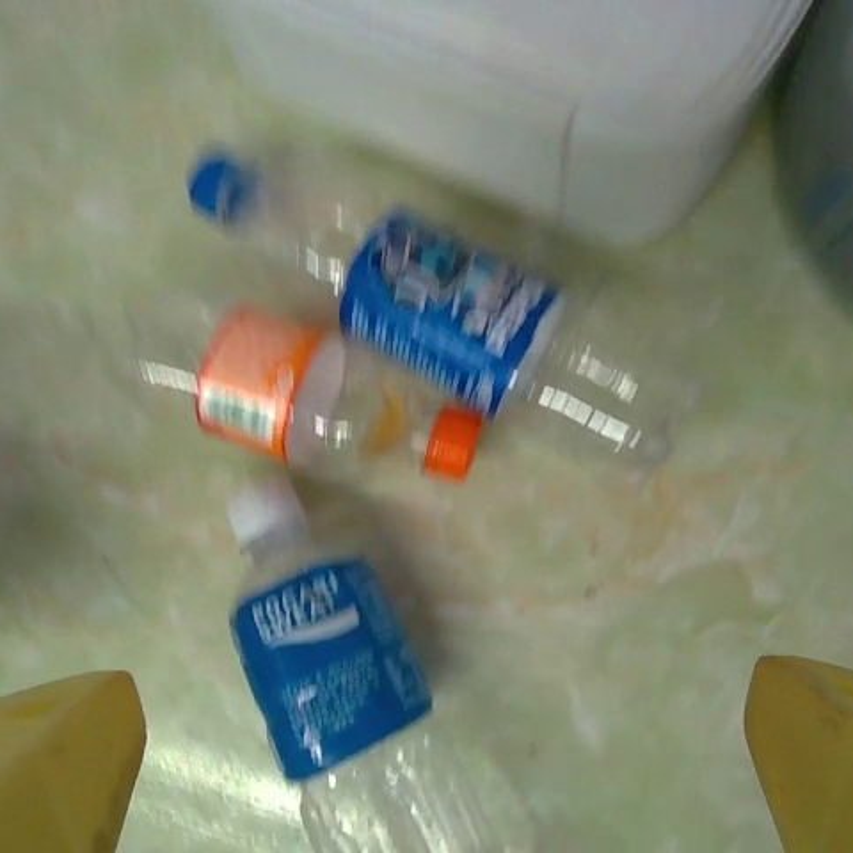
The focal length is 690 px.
The side-to-side move that centers the gripper on the white lidded box near (567, 89) is 1.8 inches right.
The gripper-frame vertical offset from the gripper line to the white lidded box near (567, 89) comes out to 3.1 inches up.
The gripper's remaining advance to be level with the white lidded box near (567, 89) is 7.6 inches.
